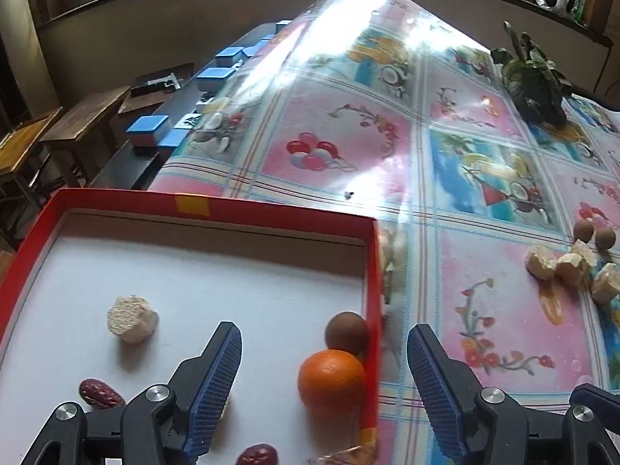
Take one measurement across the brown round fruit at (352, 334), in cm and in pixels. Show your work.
Physical size ≈ 2.3 cm
Edges: (327, 324), (368, 341)
Apparent size = √((368 − 327)² + (341 − 324)²) = 44 px
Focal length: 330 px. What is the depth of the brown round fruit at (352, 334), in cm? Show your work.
Depth = focal length × physical size ÷ apparent size = 330 × 2.3 ÷ 44 = 17.2 cm
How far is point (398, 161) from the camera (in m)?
0.296
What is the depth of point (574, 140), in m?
0.358
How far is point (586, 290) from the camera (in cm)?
21.3
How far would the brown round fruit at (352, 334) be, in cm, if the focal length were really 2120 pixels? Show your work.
Depth = focal length × physical size ÷ apparent size = 2120 × 2.3 ÷ 44 = 110.8 cm
